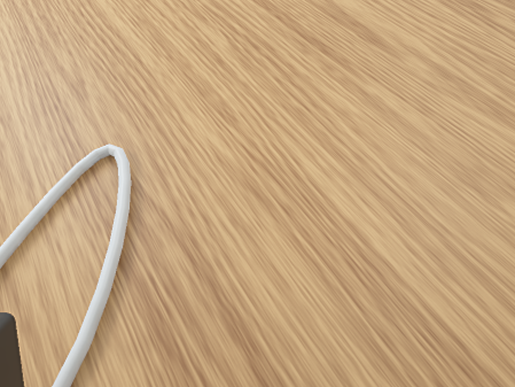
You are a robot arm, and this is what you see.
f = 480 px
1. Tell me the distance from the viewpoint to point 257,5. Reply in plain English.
In camera coordinates, point 257,5 has a depth of 29.6 cm.
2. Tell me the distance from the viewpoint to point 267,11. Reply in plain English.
In camera coordinates, point 267,11 has a depth of 28.9 cm.
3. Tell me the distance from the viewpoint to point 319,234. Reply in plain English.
In camera coordinates, point 319,234 has a depth of 18.0 cm.
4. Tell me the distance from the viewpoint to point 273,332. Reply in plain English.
In camera coordinates, point 273,332 has a depth of 15.8 cm.
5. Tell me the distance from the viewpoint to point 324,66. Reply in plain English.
In camera coordinates, point 324,66 has a depth of 24.9 cm.
